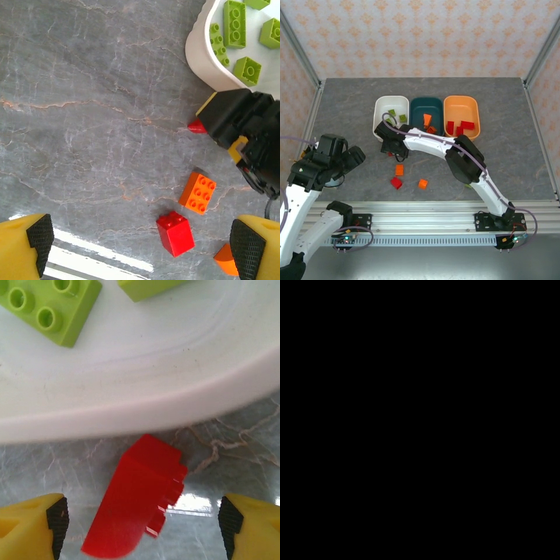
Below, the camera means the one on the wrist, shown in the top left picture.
Quick one: depth of the red brick at x=176, y=233? Answer: Roughly 28.0 centimeters
Quick one: depth of the orange brick at x=197, y=192? Answer: Roughly 30.4 centimeters
Quick one: depth of point x=279, y=11? Answer: Roughly 37.1 centimeters
Quick one: depth of point x=127, y=141? Answer: Roughly 28.9 centimeters
